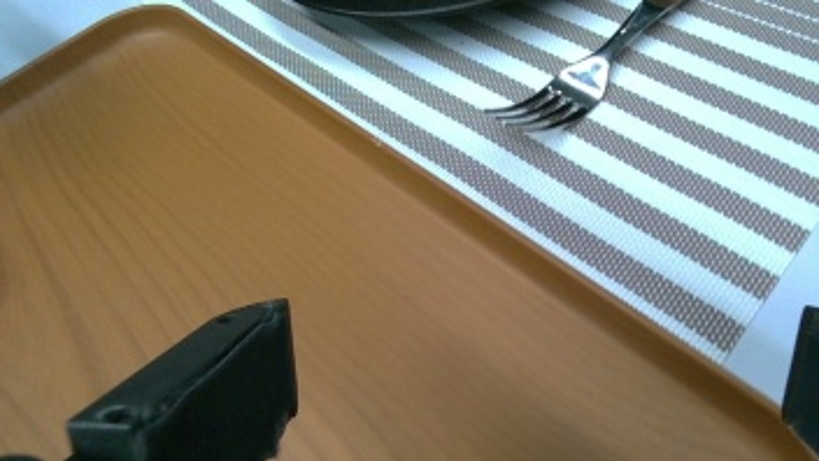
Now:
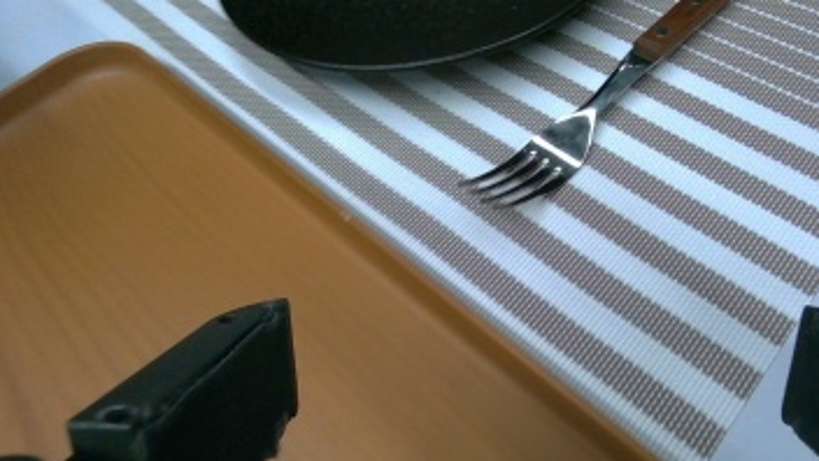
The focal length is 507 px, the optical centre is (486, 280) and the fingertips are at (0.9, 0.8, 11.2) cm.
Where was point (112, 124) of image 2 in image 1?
[155, 78]
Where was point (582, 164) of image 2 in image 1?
[600, 100]
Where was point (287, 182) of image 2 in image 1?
[317, 117]
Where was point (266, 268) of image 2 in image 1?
[300, 196]
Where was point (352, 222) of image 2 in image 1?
[381, 149]
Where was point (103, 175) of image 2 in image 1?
[146, 122]
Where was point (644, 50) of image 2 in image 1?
out of view
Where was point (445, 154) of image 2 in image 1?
[467, 94]
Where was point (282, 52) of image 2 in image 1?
[303, 1]
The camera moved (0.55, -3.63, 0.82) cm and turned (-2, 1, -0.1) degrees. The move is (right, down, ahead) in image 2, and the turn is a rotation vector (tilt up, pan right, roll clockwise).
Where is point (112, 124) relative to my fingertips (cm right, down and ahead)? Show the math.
In image 1: (155, 78)
Lens distortion: small
Without the rotation = (155, 78) rotated by (2, -1, 0.1) degrees = (138, 54)
Parallax in y = 54 - 124 = -70 px
Pixels from centre = 54 - 280 = -226 px
Depth = (focal length * move down - pixels from centre * move ahead) / parallax = (507 * (-3.63) - (-226) * 0.82) / (-70) = (-1840.41 - (-185.32)) / (-70) = -1655.09 / (-70) = 23.6 cm
Right of the camera: about -17.6 cm
Down from the camera: about -7.4 cm
Offset = (right, down, depth) - fingertips = (-17.6, -7.4, 23.6) - (0.9, 0.8, 11.2) = (-18.5, -8.2, 12.4) cm
If I closed now, would that point be between the fingertips? no
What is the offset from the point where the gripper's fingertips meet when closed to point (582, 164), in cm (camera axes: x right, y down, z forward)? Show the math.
In image 1: (600, 100)
Lens distortion: small
Without the rotation = (600, 100) rotated by (2, -1, 0.1) degrees = (593, 81)
Parallax in y = 81 - 164 = -83 px
Pixels from centre = 81 - 280 = -199 px
Depth = (focal length * move down - pixels from centre * move ahead) / parallax = (507 * (-3.63) - (-199) * 0.82) / (-83) = (-1840.41 - (-163.18)) / (-83) = -1677.23 / (-83) = 20.2 cm
Right of the camera = (x - centre x) * depth / focal length = (582 - 486) * 20.2 / 507 = 3.8 cm
Down from the camera = (y - centre y) * depth / focal length = (164 - 280) * 20.2 / 507 = -4.6 cm
Offset = (right, down, depth) - fingertips = (3.8, -4.6, 20.2) - (0.9, 0.8, 11.2) = (2.9, -5.4, 9.0) cm
If I closed now, would that point be between the fingertips? no
